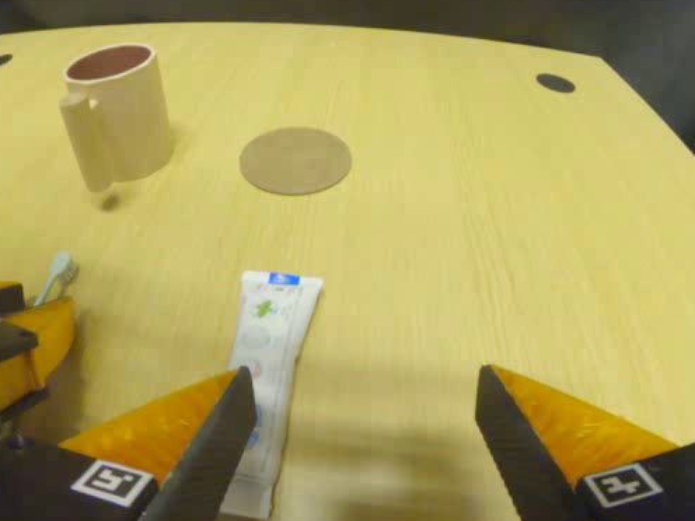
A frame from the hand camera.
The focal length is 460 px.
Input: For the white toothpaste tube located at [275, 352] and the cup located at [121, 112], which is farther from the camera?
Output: cup
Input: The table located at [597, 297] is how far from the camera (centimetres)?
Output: 29
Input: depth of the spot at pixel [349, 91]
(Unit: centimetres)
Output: 47
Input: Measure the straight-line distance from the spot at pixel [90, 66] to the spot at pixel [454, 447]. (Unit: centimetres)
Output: 42
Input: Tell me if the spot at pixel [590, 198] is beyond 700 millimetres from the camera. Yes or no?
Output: No.
